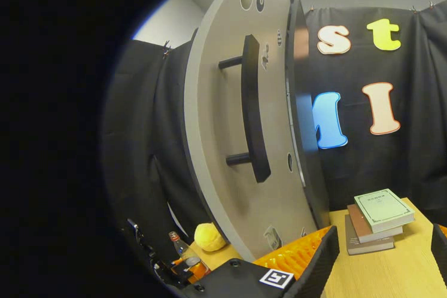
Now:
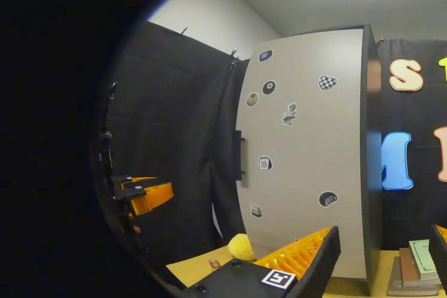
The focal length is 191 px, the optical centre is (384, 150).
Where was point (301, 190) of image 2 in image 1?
hidden
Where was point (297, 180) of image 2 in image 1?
hidden
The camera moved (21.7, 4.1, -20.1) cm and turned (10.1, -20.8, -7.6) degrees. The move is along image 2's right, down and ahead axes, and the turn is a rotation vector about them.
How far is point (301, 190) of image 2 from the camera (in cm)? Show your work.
In image 1: hidden, so can't triangulate
Depth by eye ≈ 35.9 cm
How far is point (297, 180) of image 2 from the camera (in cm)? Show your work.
In image 1: hidden, so can't triangulate
Depth by eye ≈ 36.1 cm
